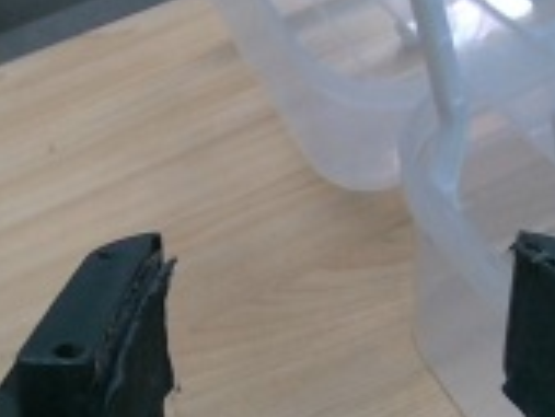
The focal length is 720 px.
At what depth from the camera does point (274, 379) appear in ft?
0.925

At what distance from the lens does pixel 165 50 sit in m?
0.431

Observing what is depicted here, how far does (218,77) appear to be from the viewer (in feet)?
1.343

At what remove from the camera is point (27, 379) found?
7.0cm

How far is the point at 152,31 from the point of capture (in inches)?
17.54

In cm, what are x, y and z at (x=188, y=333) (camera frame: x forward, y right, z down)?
(30.1, -3.8, 5.3)

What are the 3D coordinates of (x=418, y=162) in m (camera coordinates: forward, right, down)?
(0.210, 0.041, -0.013)

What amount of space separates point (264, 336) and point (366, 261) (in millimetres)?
57

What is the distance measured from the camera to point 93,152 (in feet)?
1.247

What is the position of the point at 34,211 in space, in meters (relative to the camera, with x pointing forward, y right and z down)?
(0.358, -0.123, 0.002)

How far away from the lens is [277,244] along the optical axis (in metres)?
0.326

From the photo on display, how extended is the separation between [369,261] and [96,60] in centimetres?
22.1

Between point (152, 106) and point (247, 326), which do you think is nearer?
point (247, 326)

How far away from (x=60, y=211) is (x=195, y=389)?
12.7cm

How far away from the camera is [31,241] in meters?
0.345

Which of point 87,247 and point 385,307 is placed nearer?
point 385,307

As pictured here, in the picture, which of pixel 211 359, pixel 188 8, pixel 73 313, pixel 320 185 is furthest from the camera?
pixel 188 8

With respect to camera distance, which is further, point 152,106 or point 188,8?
point 188,8

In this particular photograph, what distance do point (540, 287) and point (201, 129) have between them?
0.303 metres

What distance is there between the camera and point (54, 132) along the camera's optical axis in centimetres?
39.4

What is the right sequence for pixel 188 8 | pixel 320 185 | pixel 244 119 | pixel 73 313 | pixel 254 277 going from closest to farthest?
pixel 73 313, pixel 254 277, pixel 320 185, pixel 244 119, pixel 188 8

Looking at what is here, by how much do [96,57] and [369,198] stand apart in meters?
0.202
